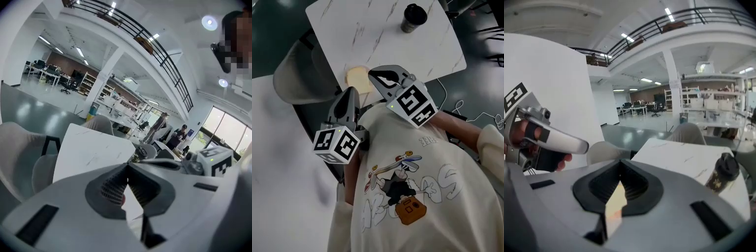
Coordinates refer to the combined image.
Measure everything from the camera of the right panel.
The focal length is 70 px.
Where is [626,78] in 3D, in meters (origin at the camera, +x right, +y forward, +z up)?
(-0.151, 3.783, 2.651)

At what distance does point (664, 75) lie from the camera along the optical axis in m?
4.123

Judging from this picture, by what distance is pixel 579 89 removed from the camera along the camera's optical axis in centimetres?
81.7

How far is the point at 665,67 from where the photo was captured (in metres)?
2.737

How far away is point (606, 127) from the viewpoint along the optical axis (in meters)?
3.931

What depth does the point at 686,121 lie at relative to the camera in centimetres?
164.9

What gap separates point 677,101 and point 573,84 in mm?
2256

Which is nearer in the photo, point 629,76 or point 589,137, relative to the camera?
point 589,137

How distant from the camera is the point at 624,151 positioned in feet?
2.445

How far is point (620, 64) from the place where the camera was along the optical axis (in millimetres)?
2354

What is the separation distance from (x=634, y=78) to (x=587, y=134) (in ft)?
15.201

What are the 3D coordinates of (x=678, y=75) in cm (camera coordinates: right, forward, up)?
(129.9, 155.8, 126.0)

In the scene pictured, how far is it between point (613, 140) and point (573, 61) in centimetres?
229.4

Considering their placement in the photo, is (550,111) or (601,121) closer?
(550,111)

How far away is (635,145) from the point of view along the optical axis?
6.555 ft

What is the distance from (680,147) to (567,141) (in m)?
0.650
